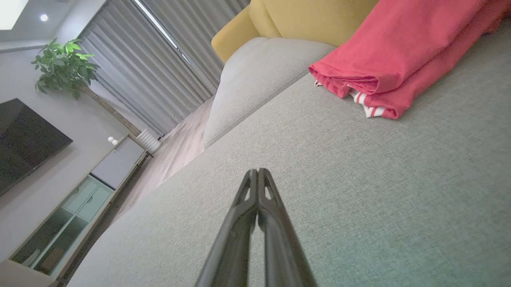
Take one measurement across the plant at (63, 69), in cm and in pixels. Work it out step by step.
Actual size ≈ 67.1 cm
Endpoints: (60, 90), (69, 40)
Apparent size = √((69 - 60)² + (90 - 40)²) = 51 px
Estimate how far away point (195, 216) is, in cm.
28.1
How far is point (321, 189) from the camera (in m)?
0.185
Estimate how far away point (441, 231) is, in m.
0.118
